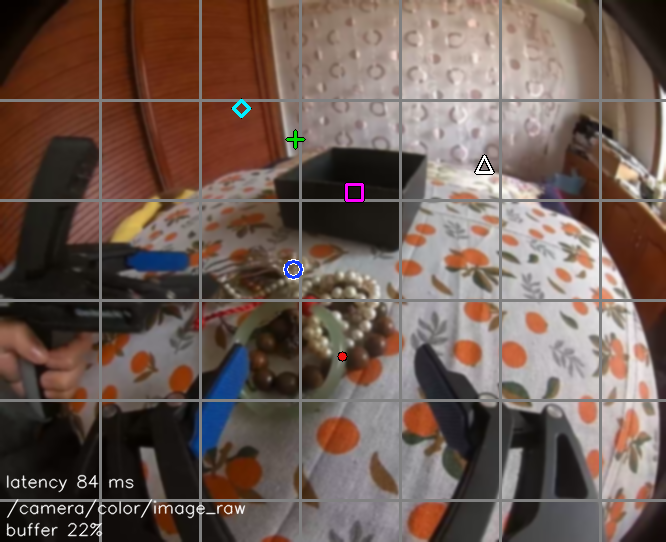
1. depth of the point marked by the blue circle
approx. 20.3 cm
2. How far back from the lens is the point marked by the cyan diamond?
approx. 98.6 cm
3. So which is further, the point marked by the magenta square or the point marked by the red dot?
the point marked by the magenta square
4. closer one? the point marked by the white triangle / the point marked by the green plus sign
the point marked by the white triangle
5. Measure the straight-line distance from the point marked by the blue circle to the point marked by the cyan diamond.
approx. 121.2 cm
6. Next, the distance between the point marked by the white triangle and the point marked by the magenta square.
approx. 208.8 cm
